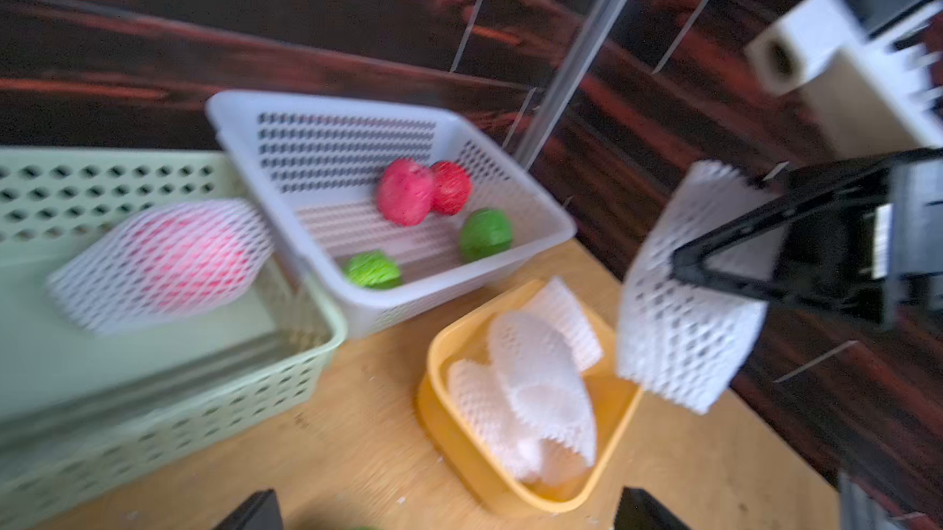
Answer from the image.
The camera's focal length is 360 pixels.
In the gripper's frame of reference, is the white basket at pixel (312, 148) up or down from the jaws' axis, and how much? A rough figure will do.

5 centimetres up

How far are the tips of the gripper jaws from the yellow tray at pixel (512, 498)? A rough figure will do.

19 centimetres

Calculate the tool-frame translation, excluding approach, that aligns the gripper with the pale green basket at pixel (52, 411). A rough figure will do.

24 centimetres left and 7 centimetres down

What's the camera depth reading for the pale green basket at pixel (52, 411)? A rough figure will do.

22 centimetres

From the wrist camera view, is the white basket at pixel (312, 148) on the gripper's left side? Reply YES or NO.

YES

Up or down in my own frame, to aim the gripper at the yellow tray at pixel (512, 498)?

down

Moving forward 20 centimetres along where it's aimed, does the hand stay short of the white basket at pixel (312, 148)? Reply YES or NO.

YES

